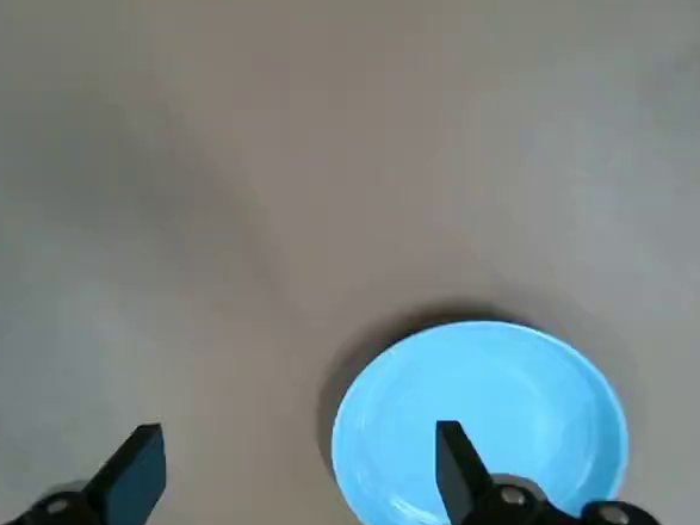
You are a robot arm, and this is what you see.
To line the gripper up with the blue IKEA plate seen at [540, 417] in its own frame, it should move 16.0 cm to the right and 7.5 cm down.
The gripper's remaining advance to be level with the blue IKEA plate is 16.7 cm.
